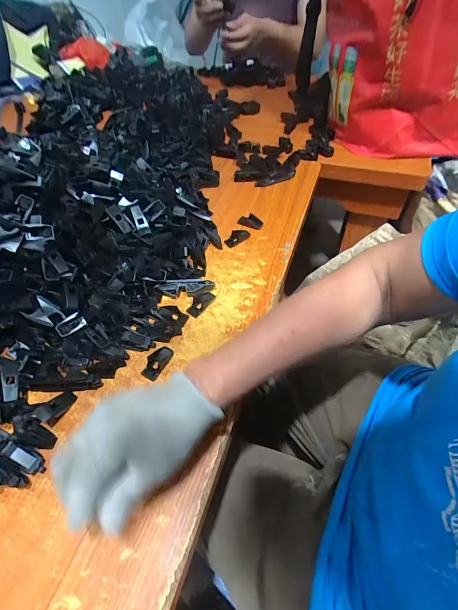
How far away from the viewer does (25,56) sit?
3.050ft

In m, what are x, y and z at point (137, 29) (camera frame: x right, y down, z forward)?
(-0.313, -0.943, 1.110)

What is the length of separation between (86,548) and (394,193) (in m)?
0.74

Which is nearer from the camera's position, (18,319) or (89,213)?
(18,319)

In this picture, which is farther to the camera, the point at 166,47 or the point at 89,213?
the point at 166,47

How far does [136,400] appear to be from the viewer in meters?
0.25

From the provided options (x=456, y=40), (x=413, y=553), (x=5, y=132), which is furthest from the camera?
(x=5, y=132)

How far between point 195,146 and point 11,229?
17.21 inches

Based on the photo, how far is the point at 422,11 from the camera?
490 millimetres

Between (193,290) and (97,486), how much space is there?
25.3 centimetres

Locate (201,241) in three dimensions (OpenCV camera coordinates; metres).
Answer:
(-0.042, -0.096, 0.491)

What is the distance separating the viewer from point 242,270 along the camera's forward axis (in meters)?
0.47

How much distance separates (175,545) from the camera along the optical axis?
0.27m

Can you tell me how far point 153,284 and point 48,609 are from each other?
32.1 cm

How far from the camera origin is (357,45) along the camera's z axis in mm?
589

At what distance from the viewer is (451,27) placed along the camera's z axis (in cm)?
50.5

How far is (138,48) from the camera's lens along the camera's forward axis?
1.07m

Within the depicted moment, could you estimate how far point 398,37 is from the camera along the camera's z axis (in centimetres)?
52.7

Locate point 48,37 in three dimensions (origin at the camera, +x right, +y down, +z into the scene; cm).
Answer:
(-52.3, -77.9, 94.1)

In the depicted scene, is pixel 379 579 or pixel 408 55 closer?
pixel 379 579

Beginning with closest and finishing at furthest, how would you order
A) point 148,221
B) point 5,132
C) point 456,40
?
point 148,221 < point 456,40 < point 5,132

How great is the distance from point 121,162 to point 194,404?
1.363ft

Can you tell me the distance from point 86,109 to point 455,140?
31.53 inches
